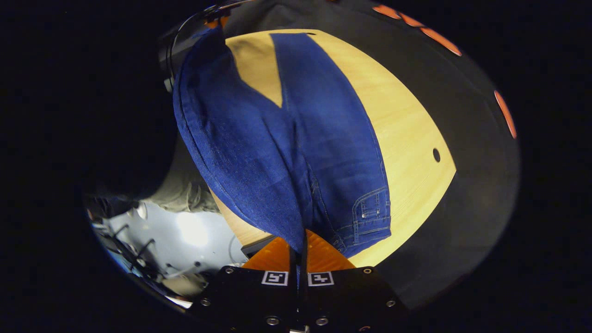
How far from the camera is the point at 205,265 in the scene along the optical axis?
78.2 cm

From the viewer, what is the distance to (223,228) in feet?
2.871

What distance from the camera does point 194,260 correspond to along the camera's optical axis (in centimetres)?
75.9

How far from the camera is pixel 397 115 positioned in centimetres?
29.0

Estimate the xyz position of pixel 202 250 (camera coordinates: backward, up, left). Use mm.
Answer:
(-802, -705, 722)

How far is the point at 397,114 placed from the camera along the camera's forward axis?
291 millimetres

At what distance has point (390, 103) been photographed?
291 mm

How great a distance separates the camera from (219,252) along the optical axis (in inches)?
33.06

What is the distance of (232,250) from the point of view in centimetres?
86.7

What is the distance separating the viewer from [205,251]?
0.806 m
